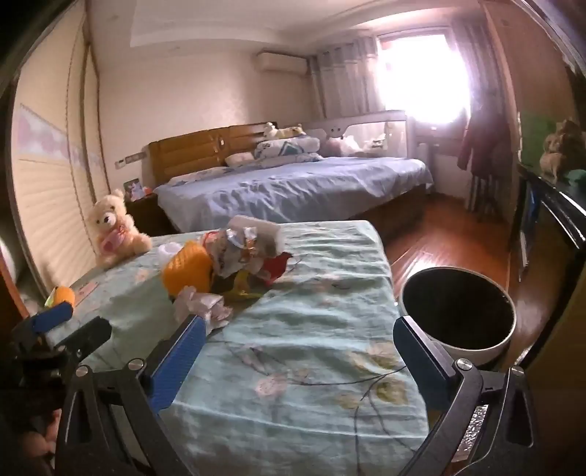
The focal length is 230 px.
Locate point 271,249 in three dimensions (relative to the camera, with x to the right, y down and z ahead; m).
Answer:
(-0.034, -0.003, 0.292)

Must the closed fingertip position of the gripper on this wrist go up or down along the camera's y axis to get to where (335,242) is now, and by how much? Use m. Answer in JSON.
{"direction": "up", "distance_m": 0.053}

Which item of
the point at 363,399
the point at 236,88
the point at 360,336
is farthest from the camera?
the point at 236,88

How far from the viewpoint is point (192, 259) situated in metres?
0.28

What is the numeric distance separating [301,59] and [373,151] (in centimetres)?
229.2

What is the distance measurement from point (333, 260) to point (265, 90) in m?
3.32

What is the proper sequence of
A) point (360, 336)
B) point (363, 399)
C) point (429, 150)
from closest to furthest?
point (363, 399) → point (360, 336) → point (429, 150)

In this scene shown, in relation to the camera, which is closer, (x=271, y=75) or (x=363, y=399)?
(x=363, y=399)

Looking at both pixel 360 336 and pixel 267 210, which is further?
pixel 267 210

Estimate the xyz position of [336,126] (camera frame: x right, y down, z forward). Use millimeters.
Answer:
(431, -1381, 2191)

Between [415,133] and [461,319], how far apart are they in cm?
186.2

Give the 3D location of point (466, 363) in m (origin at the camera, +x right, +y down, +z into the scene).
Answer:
(0.065, 0.043, 0.061)

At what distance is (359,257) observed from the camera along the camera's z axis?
0.38 metres

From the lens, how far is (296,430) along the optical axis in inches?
5.68

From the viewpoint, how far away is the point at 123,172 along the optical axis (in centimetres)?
186.7

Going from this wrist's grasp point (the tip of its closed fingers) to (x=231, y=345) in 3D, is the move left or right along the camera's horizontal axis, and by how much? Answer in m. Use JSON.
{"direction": "left", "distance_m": 0.079}

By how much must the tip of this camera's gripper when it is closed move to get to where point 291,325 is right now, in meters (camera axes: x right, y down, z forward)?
(-0.008, 0.053, 0.135)

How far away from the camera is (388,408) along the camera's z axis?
0.480 feet

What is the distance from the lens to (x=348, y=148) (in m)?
2.23

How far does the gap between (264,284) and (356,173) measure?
0.88 metres

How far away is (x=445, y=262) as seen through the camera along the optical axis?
111.5 cm

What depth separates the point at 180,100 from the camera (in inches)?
79.36

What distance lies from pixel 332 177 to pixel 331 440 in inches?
37.44

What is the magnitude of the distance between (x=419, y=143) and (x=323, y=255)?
6.192 ft

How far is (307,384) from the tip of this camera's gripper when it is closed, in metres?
0.10

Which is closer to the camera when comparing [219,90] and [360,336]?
[360,336]

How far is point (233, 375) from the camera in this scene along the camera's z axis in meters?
0.20
